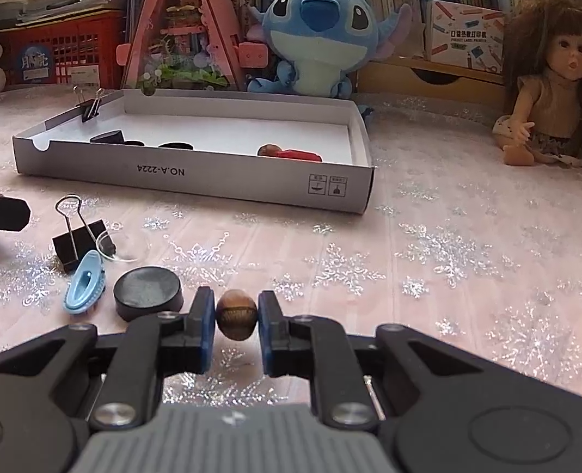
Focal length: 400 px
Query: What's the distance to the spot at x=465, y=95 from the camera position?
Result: 21.6 in.
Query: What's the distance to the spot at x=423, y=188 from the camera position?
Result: 13.5 in.
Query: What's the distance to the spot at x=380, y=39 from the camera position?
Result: 19.5 in.
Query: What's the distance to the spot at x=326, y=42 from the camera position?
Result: 17.7 in.
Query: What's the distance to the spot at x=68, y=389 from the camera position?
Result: 2.5 in.
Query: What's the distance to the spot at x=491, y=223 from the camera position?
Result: 11.7 in.
